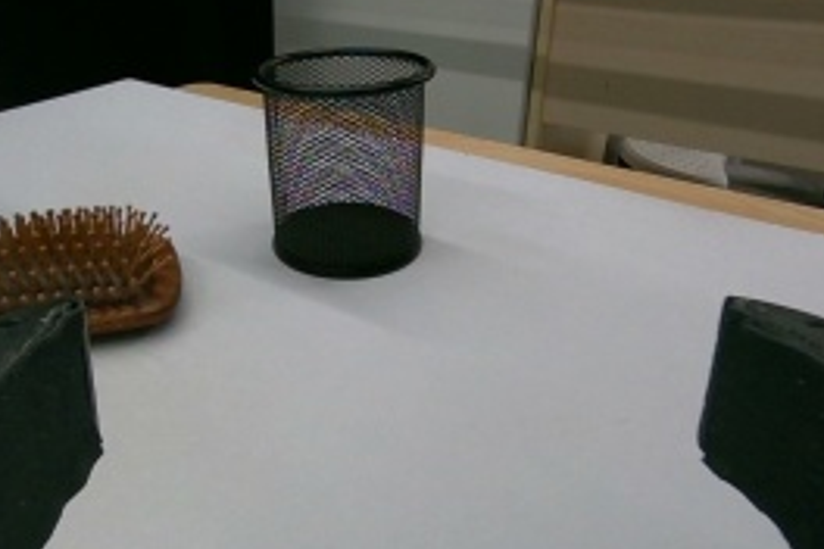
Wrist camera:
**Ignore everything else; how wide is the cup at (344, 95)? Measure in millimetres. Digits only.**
75

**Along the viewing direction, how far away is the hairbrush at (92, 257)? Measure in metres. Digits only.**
0.331

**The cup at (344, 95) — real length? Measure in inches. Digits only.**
4.9

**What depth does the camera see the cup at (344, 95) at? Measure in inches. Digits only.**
11.8

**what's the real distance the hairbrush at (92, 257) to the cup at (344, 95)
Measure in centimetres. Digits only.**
14.5

